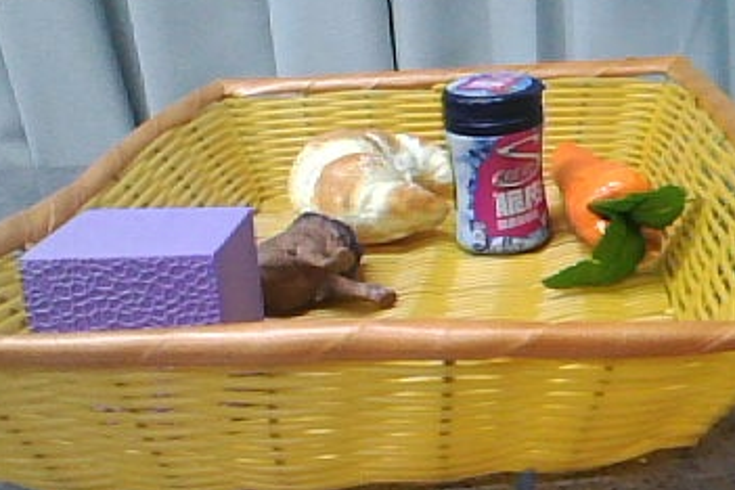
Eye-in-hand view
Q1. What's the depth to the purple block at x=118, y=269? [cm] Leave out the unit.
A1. 31.7

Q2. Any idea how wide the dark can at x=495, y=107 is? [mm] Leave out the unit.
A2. 41

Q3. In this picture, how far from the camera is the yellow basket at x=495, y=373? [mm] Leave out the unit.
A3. 255

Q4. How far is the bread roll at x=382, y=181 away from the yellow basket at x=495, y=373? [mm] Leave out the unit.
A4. 266

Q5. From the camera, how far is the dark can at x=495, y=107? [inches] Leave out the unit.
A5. 18.4

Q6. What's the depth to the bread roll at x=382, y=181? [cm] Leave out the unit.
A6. 50.3

